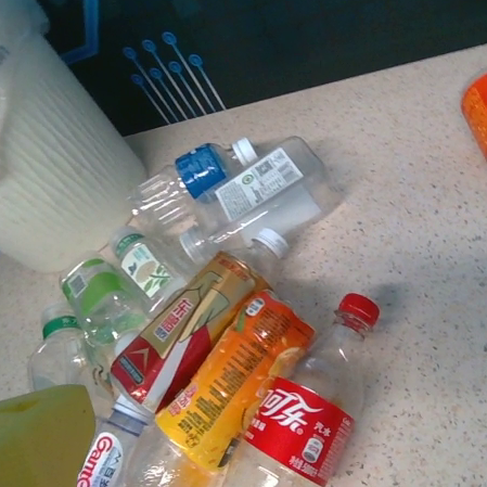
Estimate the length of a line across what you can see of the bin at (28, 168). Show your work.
True span ≈ 31.3 cm
Edges: (46, 16), (46, 271)
Apparent span = 271 − 16 = 255 px
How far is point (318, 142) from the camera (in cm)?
51.4
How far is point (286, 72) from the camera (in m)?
0.58
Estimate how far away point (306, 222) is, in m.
0.43
